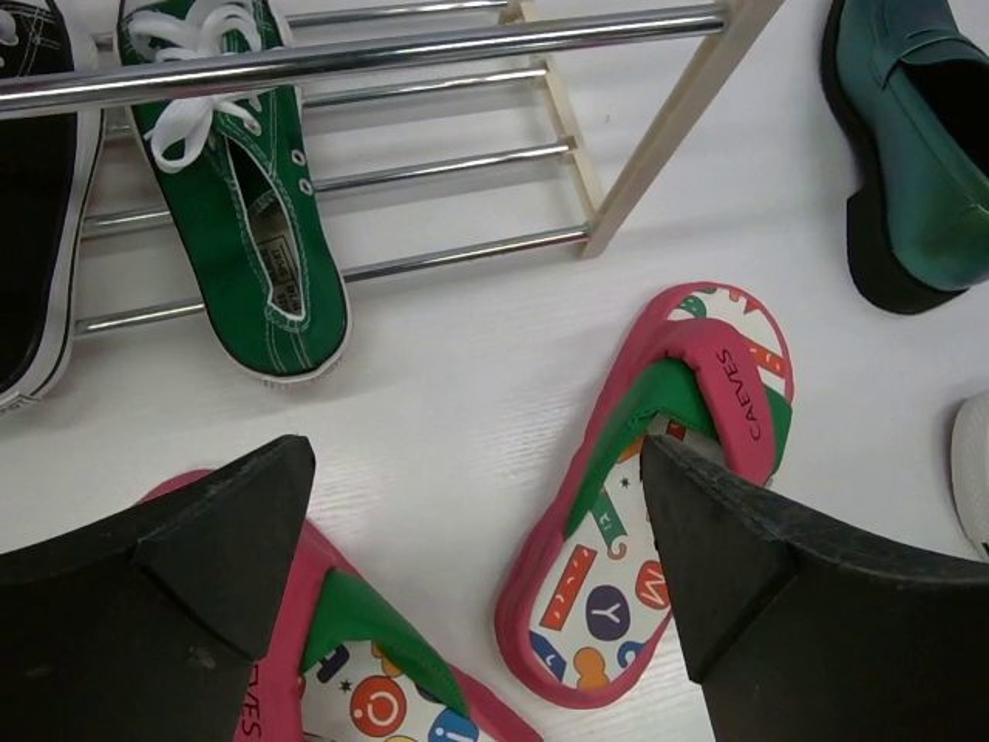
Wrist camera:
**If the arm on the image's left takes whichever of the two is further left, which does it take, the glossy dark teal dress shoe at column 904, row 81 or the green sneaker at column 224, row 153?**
The green sneaker

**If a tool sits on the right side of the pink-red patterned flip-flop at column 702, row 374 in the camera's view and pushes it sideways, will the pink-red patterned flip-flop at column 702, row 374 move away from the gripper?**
No

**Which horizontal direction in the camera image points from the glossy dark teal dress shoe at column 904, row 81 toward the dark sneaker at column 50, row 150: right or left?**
Left

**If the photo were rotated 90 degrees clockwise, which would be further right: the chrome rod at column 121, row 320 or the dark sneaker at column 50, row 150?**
The dark sneaker

